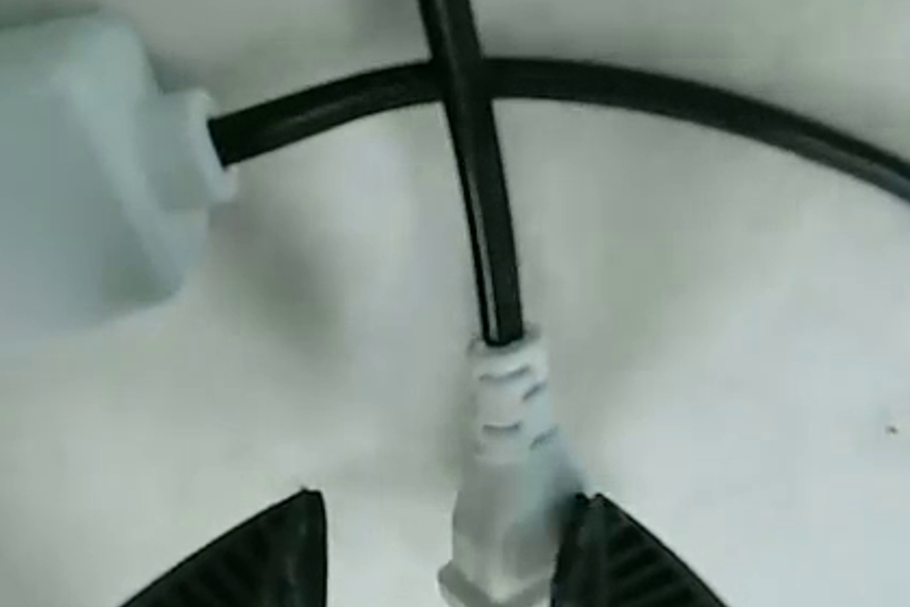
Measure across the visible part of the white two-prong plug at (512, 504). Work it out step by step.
Actual size ≈ 1.5 cm
Endpoints: (458, 497), (568, 513)
Size in the image = √((568 − 458)² + (513 − 497)²) = 111 px
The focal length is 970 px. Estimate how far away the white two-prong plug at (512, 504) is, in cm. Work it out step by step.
Depth = focal length × actual size / size in the image = 970 × 1.5 / 111 = 13.1 cm
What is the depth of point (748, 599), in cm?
14.6
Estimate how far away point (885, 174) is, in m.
0.103
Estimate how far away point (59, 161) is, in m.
0.100
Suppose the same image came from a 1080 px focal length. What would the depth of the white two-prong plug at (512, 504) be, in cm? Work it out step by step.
Depth = focal length × actual size / size in the image = 1080 × 1.5 / 111 = 14.6 cm
